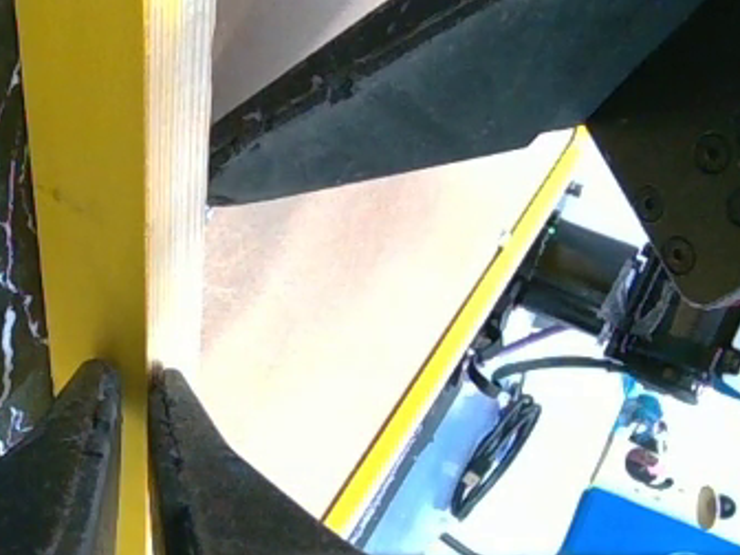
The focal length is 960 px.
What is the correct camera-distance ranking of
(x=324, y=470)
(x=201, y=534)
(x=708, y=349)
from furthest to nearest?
(x=708, y=349)
(x=324, y=470)
(x=201, y=534)

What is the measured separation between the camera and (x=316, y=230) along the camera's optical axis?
224 millimetres

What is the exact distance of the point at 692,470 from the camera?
2955 mm

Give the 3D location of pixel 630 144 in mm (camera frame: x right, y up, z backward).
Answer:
(42, 22, -173)

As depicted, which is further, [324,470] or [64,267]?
[324,470]

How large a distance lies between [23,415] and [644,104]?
0.113m

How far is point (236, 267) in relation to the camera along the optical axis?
188 millimetres

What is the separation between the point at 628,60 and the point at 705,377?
0.458m

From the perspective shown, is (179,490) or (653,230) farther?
(653,230)

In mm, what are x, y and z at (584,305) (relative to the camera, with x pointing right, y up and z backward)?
(124, -16, -618)

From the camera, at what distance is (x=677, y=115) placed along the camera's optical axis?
164 mm

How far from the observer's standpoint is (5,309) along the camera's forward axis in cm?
13.0

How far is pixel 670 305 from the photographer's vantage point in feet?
1.942

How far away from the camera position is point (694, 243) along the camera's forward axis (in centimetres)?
16.7

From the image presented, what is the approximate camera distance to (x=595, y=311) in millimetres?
617

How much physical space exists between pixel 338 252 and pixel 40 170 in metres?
0.133

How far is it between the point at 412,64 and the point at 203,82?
2.9 centimetres

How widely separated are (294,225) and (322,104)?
7.9 centimetres

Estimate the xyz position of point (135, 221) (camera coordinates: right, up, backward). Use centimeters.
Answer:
(-3.0, 0.7, -11.9)

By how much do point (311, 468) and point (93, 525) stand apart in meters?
0.230

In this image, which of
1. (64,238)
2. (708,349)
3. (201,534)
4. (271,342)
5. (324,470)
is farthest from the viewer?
(708,349)

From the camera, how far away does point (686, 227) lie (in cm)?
16.8

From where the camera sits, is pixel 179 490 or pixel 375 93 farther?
pixel 375 93
